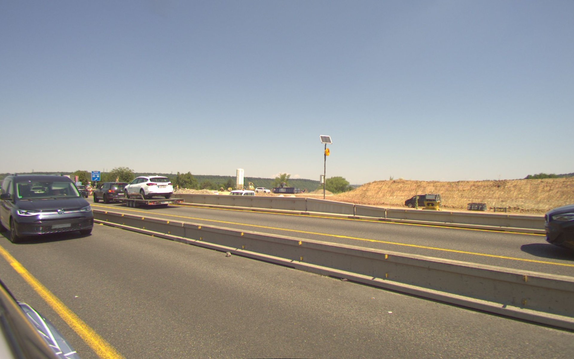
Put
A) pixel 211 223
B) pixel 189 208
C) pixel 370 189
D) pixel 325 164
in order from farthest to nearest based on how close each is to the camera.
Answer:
pixel 370 189 → pixel 189 208 → pixel 325 164 → pixel 211 223

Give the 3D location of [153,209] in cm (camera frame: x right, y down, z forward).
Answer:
(-790, 184, 1819)

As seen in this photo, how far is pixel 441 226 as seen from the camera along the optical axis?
9.91 metres

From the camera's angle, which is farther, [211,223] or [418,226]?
[211,223]

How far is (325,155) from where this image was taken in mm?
14076

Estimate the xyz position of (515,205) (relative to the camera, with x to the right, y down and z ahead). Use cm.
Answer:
(3169, 350, 4060)

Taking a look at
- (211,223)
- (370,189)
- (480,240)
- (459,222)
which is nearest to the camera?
(480,240)

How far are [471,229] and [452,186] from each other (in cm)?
4723

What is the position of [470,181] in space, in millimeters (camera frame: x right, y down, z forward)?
(31092, 449, 49394)

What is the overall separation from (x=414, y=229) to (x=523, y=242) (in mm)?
2698

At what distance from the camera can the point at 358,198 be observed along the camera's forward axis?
57806 millimetres

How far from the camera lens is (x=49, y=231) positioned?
9407mm

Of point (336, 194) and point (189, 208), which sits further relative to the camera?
point (336, 194)

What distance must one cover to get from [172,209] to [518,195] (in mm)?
46627

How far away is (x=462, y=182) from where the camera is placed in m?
50.1

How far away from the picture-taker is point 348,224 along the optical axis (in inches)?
414

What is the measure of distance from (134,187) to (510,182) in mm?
50922

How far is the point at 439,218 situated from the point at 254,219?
6854 mm

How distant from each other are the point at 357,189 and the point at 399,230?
176 feet

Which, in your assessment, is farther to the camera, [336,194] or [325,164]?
[336,194]

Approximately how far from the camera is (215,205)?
1832cm

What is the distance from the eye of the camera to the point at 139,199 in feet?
60.3

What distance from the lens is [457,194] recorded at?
158 feet
